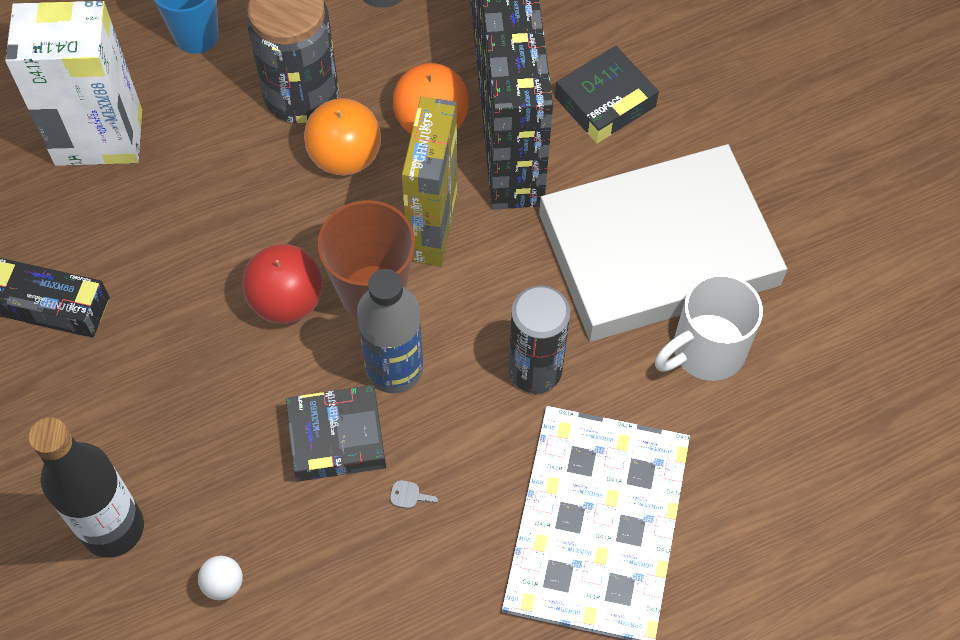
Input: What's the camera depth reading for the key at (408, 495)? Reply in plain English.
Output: Roughly 1.38 m from the viewpoint.
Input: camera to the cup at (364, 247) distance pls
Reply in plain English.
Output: Approximately 1.46 m.
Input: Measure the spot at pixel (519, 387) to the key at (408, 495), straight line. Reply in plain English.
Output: They're about 0.15 m apart.
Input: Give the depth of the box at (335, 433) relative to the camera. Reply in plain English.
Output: Somewhere near 1.38 m.
